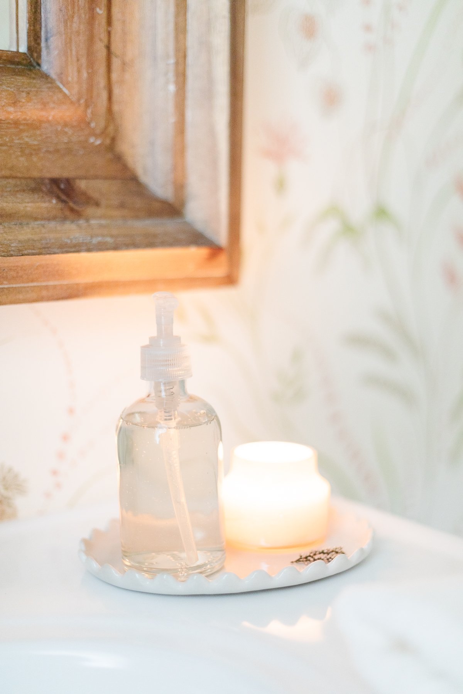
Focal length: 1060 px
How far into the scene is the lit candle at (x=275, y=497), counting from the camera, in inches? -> 31.0 in
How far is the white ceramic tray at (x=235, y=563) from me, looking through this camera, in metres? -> 0.776 m
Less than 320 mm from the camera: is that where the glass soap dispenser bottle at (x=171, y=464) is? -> no
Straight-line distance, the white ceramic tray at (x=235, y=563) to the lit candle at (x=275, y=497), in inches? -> 2.2 in
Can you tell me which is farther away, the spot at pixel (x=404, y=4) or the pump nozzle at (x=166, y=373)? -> the spot at pixel (x=404, y=4)
